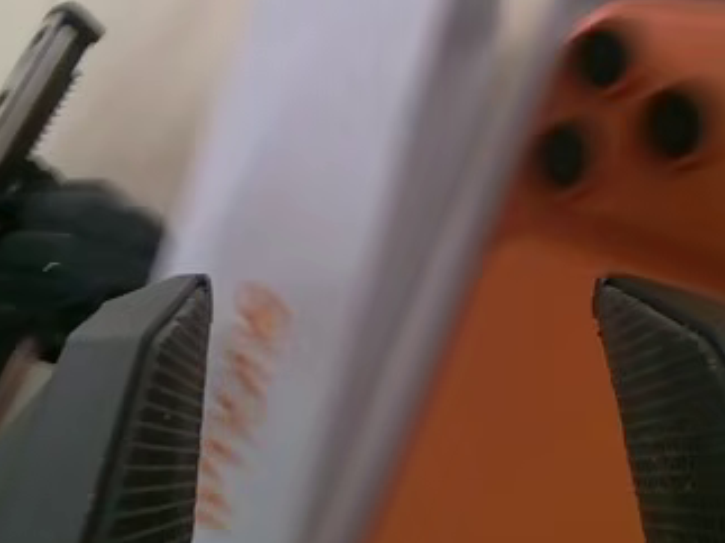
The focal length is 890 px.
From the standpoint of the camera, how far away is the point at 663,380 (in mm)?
85

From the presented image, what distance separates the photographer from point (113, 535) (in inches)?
2.40

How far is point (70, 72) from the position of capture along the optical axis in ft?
0.682

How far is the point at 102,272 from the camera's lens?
19.9 cm

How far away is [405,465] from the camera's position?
15.5 centimetres

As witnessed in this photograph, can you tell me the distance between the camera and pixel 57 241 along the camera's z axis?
20.2 cm

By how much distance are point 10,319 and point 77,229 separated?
0.025 m

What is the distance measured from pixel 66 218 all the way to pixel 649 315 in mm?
152

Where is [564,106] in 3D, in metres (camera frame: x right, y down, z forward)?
(0.035, -0.029, 0.156)

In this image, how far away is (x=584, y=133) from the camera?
0.153 m

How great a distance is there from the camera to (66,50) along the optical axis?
0.205 m

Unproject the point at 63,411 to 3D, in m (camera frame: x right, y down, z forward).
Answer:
(-0.023, 0.011, 0.068)

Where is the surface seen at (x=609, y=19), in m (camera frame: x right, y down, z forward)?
(0.043, -0.044, 0.153)

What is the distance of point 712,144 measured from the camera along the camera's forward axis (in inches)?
5.42
